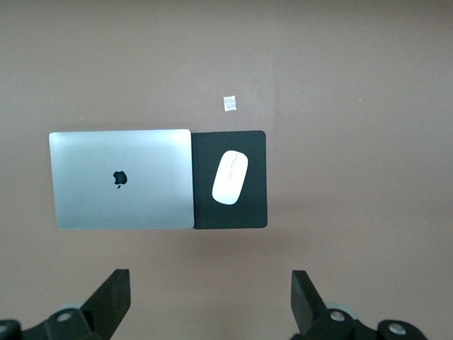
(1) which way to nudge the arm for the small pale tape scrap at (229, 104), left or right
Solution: Right
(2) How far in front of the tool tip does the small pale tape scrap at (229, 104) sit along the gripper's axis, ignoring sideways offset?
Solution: Roughly 41 cm
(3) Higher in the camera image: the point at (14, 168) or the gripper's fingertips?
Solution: The point at (14, 168)
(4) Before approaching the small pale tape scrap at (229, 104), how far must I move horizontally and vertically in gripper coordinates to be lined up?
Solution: Right by 1 cm, up by 17 cm
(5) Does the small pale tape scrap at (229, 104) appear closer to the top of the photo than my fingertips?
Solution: Yes
